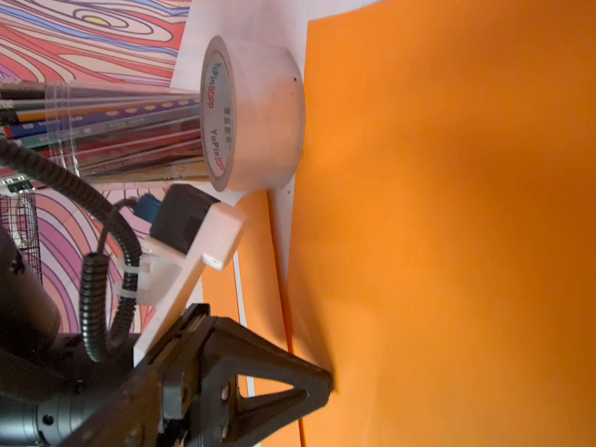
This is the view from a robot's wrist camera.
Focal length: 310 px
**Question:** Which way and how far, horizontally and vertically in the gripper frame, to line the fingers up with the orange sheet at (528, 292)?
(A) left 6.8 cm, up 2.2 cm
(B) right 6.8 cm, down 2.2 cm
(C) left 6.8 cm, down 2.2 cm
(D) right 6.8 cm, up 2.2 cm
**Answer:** D

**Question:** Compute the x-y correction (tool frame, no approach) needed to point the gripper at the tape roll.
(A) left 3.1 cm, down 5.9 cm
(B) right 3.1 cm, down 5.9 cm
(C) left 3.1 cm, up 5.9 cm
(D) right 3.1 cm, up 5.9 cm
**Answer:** C

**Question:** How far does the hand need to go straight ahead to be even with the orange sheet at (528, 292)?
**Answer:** 1.3 cm

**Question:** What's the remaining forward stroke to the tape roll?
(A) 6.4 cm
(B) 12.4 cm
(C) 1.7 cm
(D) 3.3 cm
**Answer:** B

